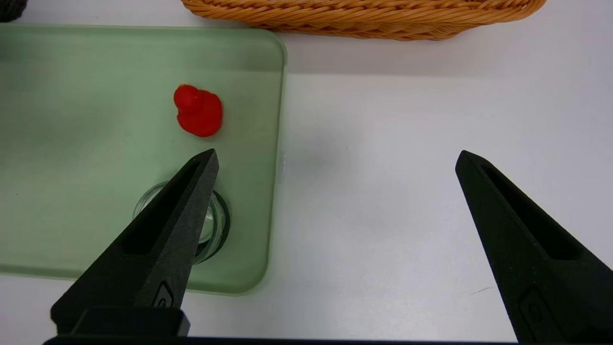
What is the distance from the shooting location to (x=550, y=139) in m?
0.303

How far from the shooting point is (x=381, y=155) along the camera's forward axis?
312mm

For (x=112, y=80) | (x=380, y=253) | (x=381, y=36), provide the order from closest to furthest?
(x=380, y=253), (x=381, y=36), (x=112, y=80)

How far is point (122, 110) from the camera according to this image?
334 millimetres

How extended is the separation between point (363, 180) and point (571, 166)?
201mm

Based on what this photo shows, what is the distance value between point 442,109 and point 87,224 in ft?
1.259

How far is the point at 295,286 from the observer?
11.76 inches

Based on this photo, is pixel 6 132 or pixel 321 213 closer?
pixel 321 213

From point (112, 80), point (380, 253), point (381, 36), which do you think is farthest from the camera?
point (112, 80)

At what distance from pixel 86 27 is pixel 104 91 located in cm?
7.7

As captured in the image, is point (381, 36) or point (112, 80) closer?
point (381, 36)

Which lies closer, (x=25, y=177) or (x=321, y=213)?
(x=321, y=213)

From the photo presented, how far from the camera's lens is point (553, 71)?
1.027ft

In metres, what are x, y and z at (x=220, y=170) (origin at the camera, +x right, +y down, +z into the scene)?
(-0.091, -0.004, 0.318)

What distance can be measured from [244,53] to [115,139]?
16.6cm

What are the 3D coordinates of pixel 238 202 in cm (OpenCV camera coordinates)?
(-7.1, 2.8, 31.2)

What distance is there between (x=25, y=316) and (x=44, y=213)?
0.337 ft

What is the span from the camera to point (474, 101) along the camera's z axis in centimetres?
31.4

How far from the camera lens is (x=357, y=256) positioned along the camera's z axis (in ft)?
0.981

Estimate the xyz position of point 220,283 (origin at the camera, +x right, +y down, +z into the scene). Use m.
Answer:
(-0.086, 0.107, 0.302)

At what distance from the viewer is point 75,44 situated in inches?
13.72

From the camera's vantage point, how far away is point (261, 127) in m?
0.322

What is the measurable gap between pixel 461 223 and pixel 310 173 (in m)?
0.154
